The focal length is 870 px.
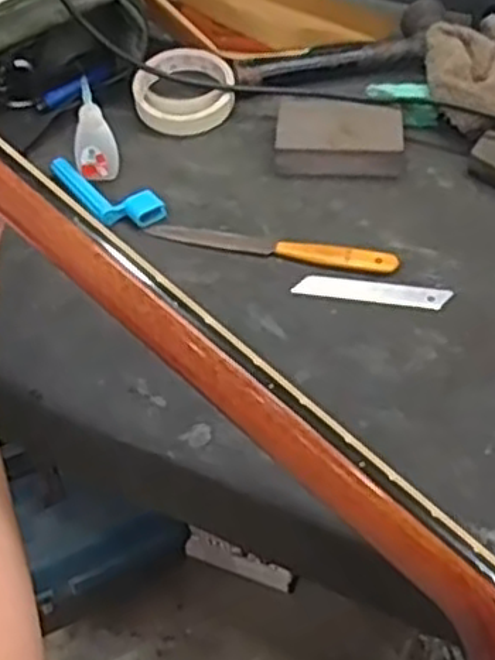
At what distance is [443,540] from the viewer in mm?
358

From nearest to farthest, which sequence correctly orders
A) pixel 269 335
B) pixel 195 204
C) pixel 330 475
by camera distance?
1. pixel 330 475
2. pixel 269 335
3. pixel 195 204

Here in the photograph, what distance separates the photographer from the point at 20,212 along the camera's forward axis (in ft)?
1.304

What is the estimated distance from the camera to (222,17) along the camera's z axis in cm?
81.2

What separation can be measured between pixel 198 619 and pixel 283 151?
29.40 inches

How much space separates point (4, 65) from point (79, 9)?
7.9cm

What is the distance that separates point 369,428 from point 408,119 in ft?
1.039

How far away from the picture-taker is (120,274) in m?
0.386

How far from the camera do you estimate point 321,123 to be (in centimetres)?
70.7

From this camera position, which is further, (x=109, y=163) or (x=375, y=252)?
(x=109, y=163)

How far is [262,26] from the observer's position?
2.698 ft

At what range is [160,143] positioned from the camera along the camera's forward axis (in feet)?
2.435

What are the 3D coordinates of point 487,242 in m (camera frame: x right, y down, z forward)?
(0.172, -0.064, 0.643)

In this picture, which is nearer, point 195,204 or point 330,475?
point 330,475

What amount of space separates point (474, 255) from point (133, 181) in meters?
0.271

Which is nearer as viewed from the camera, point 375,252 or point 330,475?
point 330,475

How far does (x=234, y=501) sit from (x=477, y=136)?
375 mm

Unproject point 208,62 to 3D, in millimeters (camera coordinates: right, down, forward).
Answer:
(-35, -241, 778)

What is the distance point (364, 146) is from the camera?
2.275 feet

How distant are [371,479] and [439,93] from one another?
0.448m

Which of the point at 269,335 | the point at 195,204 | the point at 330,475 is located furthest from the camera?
the point at 195,204

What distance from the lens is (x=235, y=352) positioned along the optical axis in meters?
0.377

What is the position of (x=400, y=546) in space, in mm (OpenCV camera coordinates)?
(62, 87, 364)
